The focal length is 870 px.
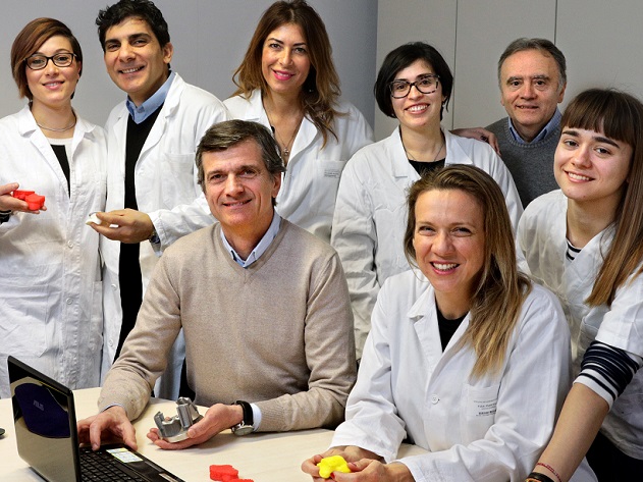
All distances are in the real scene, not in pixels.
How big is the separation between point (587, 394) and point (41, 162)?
6.34 feet

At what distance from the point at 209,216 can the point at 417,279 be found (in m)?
0.95

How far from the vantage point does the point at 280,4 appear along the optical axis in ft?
9.56

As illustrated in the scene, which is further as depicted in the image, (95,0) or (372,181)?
(95,0)

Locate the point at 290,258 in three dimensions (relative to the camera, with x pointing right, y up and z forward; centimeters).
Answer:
(-8, -5, 225)

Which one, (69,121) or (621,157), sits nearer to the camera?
(621,157)

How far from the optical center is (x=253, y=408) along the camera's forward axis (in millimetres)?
1978

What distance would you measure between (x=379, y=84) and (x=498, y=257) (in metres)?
1.10

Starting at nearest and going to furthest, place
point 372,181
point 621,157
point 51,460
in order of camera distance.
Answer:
point 51,460 < point 621,157 < point 372,181

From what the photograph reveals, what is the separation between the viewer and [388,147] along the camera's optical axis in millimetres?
2854

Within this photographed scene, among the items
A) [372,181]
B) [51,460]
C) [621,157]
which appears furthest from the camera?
[372,181]

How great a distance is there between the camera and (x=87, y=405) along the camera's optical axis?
218 cm

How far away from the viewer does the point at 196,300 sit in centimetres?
224

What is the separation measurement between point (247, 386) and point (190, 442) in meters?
0.35

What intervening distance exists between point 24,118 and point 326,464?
180 centimetres

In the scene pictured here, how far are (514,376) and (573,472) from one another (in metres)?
0.22

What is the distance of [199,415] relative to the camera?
6.33ft

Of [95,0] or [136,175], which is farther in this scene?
[95,0]

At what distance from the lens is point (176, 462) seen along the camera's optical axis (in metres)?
1.81

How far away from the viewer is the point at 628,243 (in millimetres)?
1973

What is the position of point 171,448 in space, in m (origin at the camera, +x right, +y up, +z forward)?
(-0.33, -0.45, 1.88)

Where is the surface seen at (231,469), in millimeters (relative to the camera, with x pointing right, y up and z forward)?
(-178, -454, 1721)

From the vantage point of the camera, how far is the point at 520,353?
182cm
